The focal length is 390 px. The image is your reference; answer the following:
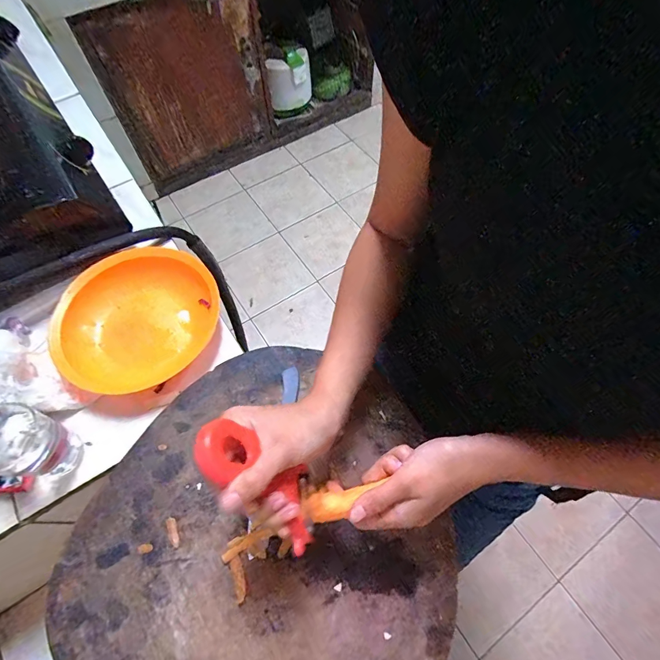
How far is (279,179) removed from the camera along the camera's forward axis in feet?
5.680

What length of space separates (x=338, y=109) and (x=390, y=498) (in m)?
2.017

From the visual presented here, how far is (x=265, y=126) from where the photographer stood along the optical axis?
171.5 cm

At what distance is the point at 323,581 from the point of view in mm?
350

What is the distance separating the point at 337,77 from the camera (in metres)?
1.827

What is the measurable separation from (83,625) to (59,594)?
0.114 feet

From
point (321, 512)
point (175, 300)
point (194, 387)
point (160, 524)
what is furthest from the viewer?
point (175, 300)

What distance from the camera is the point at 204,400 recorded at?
0.428m

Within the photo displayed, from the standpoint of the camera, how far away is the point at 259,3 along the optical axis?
1363mm

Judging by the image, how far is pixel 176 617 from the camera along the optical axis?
1.114 feet

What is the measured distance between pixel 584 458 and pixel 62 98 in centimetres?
100.3

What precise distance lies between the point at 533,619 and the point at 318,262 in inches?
50.47

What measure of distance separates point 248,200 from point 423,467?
1.574m

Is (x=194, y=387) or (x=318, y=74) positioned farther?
(x=318, y=74)

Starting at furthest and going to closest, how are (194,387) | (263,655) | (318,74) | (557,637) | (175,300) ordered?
(318,74), (557,637), (175,300), (194,387), (263,655)

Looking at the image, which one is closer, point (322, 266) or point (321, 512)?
point (321, 512)

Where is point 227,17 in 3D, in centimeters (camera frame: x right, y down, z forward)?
(-34.9, -106.4, 131.1)

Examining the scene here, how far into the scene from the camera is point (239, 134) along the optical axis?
1687 millimetres

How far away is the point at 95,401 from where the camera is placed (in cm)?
47.1

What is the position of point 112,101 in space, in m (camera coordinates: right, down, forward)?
(-0.758, -0.796, 1.341)

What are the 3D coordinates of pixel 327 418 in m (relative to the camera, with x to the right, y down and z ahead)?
(-0.002, 0.067, 0.292)

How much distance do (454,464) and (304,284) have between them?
1256 millimetres

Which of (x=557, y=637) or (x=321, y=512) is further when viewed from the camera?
(x=557, y=637)
